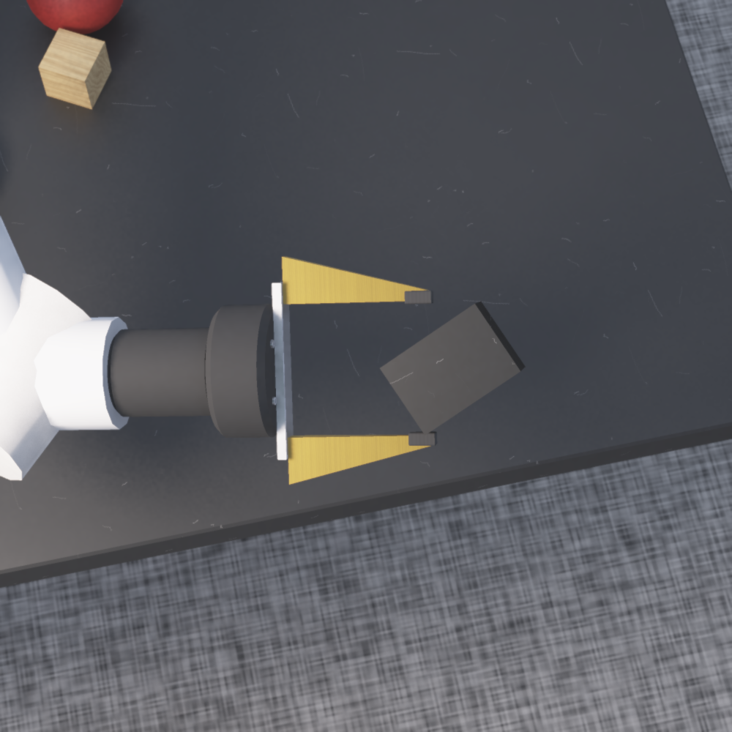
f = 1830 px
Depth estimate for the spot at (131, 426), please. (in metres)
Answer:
~1.29 m.
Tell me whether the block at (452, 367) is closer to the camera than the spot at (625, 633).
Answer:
Yes.
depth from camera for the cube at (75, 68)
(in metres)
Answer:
~1.37 m.
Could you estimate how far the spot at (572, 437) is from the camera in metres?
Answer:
~1.28 m.
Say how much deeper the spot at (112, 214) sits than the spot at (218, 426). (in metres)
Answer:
~0.28 m.
